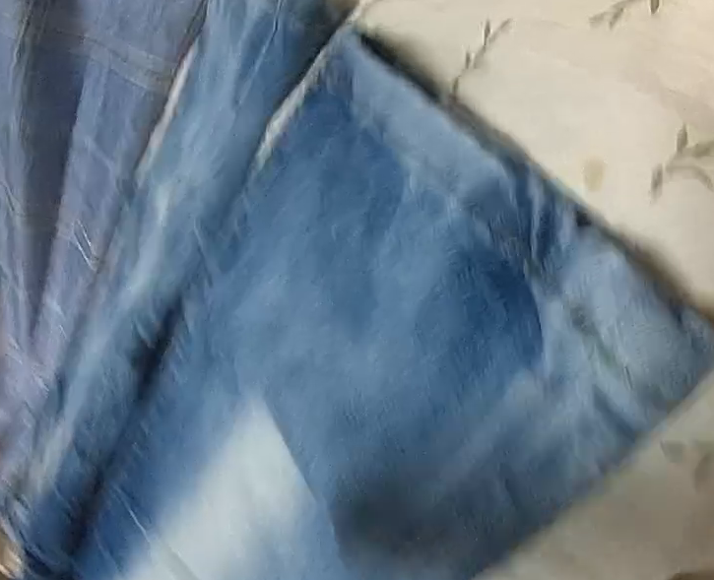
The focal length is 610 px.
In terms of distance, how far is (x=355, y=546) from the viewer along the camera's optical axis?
15.7 cm

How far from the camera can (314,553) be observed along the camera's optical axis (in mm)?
168

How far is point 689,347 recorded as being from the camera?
4.03 inches

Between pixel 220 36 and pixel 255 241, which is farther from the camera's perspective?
pixel 220 36

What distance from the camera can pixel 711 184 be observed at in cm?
10.8

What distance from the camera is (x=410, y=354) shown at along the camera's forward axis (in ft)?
0.51

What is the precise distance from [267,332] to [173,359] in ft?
0.24

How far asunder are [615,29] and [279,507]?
0.17 m

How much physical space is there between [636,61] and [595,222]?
0.04 meters

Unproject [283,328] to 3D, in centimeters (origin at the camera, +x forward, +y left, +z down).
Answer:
(19.8, 2.4, 1.2)

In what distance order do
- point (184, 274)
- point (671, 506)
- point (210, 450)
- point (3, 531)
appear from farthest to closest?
point (3, 531)
point (184, 274)
point (210, 450)
point (671, 506)

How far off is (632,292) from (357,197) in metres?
0.09

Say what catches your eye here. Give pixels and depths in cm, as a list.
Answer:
- pants (367, 363): 16.8 cm

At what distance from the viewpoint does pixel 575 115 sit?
0.451 ft

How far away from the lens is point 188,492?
22.9 centimetres

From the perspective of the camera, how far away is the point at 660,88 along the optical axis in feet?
0.40

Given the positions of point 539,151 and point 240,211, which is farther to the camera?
point 240,211

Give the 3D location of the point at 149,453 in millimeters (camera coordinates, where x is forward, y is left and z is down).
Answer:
(262, 97, 73)
